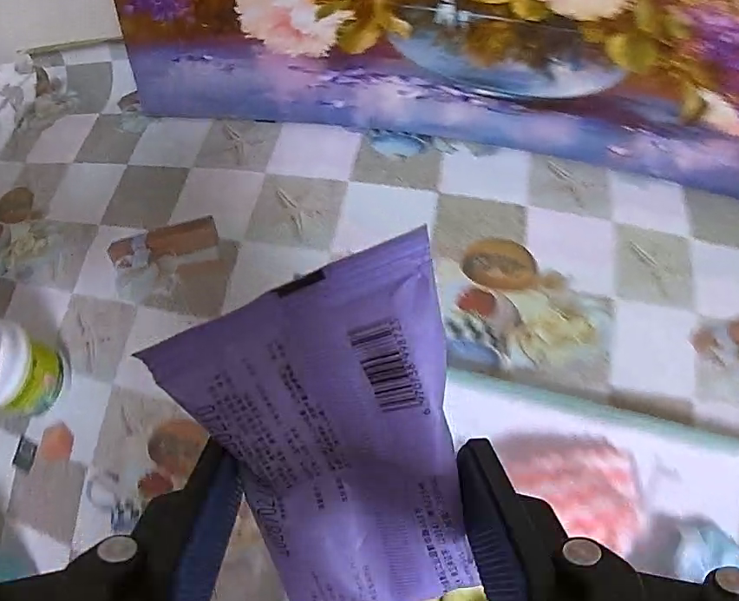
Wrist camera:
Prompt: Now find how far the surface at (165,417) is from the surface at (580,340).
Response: about 28.2cm

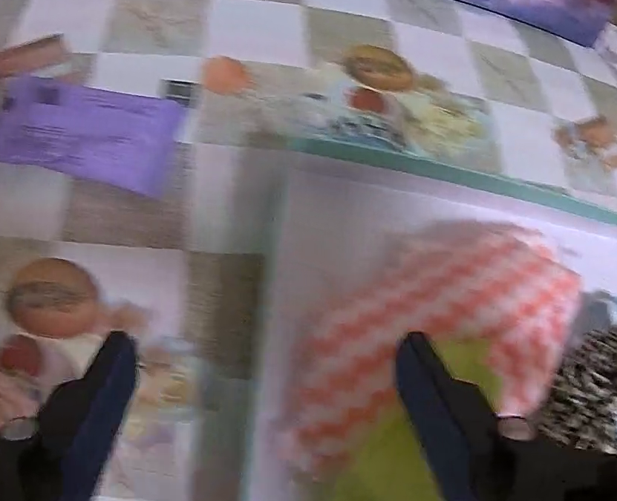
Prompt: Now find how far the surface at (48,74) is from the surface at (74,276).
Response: about 13.1cm

